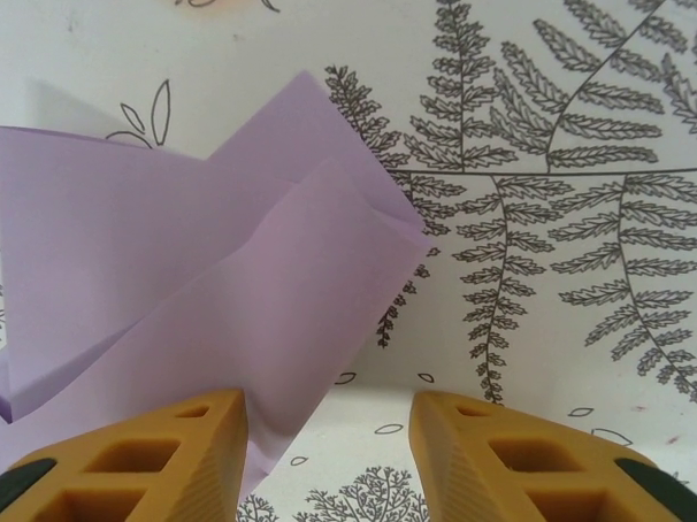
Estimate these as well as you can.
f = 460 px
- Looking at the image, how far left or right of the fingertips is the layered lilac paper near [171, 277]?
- left: 28 millimetres
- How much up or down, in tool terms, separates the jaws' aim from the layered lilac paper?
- up: 32 millimetres
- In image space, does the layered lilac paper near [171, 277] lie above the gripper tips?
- yes
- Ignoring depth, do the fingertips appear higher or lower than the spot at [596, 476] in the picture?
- higher
